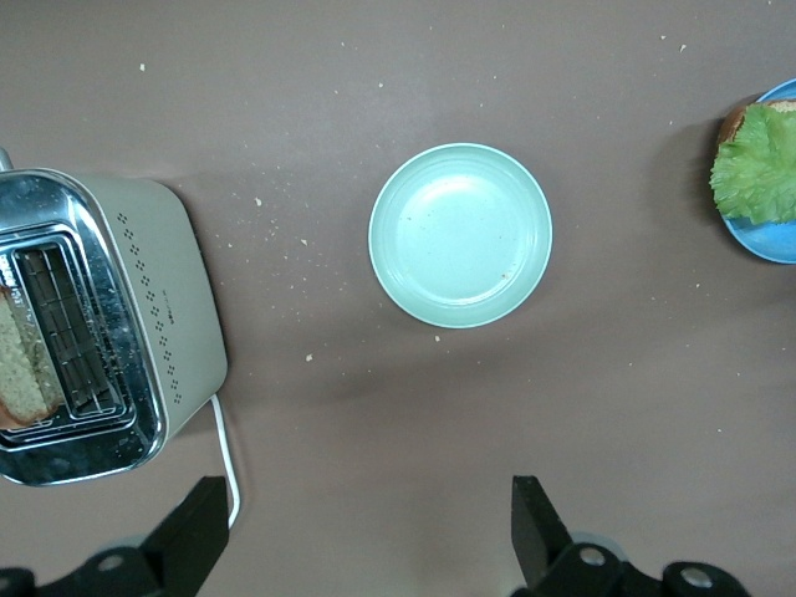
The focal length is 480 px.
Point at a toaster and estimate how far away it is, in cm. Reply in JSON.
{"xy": [103, 276], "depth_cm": 36.0}
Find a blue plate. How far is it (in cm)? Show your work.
Position in the image: (460, 239)
Edges: (394, 301), (525, 170)
Size in pixels = sqrt((525 - 394)**2 + (301 - 170)**2) = 185 px
Physical size ~ 19.9 cm
Depth = focal length * physical size / size in pixels = 480 * 19.9 / 185 = 51.6 cm
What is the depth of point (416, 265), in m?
0.543
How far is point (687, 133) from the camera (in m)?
0.528
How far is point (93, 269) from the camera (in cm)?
35.8
